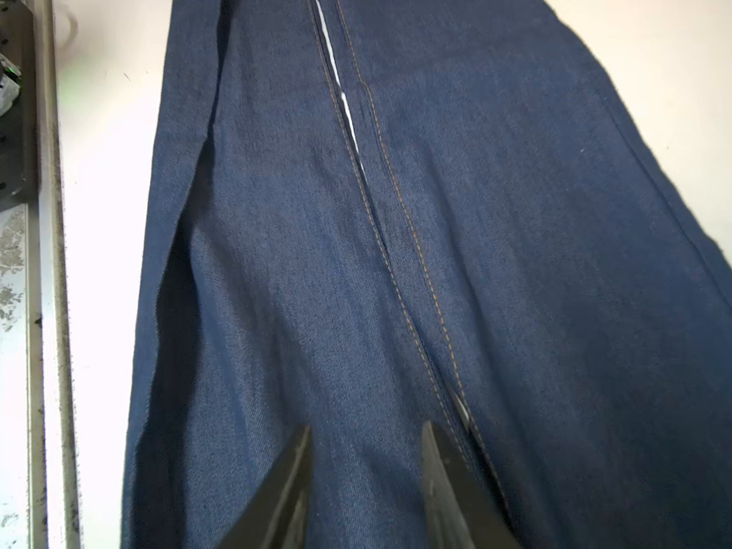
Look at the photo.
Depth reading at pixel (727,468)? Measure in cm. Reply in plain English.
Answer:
Pixel (727,468) appears at a camera distance of 15.2 cm.
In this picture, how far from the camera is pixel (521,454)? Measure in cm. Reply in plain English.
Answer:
From the lens, pixel (521,454) is about 15.2 cm away.
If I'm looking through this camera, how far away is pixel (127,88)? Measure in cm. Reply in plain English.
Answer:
Pixel (127,88) lies at roughly 25.1 cm from the camera.
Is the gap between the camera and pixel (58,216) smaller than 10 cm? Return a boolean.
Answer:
false
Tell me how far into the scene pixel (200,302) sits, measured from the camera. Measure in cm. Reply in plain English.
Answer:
The depth of pixel (200,302) is 18.7 cm.
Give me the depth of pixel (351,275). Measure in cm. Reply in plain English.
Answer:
Pixel (351,275) is at a depth of 18.3 cm.
